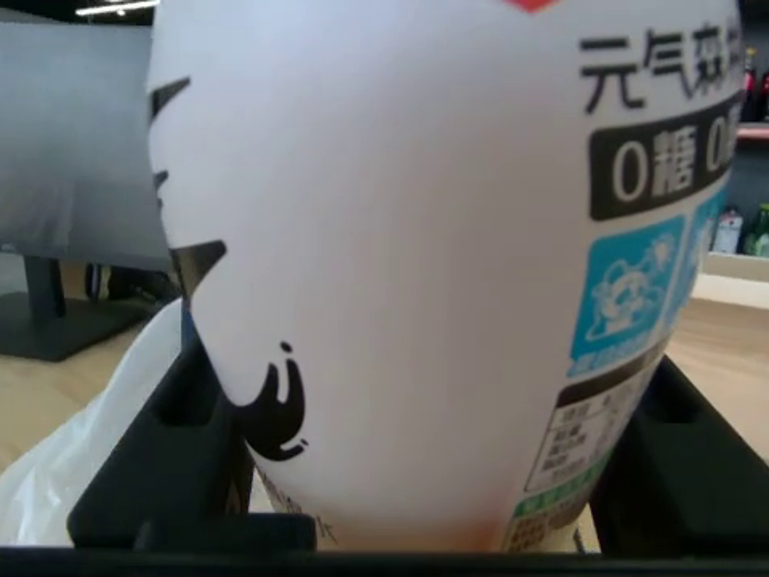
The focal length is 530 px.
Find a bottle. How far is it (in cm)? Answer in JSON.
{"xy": [390, 255], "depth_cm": 5.3}
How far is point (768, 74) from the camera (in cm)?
166.5
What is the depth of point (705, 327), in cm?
45.6
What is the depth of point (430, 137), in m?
0.049
